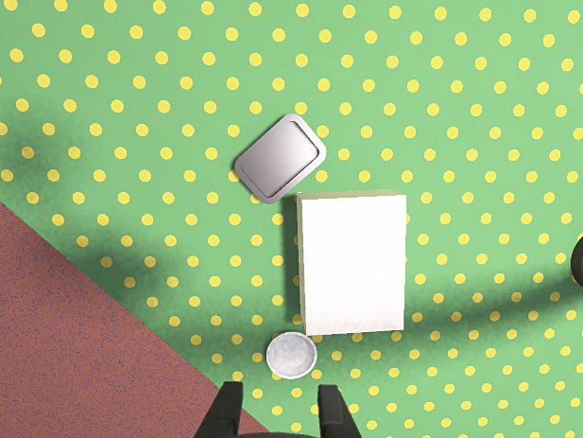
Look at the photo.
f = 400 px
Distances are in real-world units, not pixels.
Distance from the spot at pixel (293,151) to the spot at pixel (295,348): 24.7 cm
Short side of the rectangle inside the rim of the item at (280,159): 5.1 cm
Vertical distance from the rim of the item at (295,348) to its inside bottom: 0.9 cm
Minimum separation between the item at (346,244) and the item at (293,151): 1.0 cm
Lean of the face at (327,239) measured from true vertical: 90 degrees
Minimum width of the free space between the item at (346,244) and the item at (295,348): 2.2 cm
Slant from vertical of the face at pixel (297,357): 90 degrees
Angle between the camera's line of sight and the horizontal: 79 degrees
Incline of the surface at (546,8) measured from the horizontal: 0 degrees
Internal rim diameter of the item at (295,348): 5.7 cm
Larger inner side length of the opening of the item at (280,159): 8.0 cm
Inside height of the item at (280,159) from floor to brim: 1.0 cm
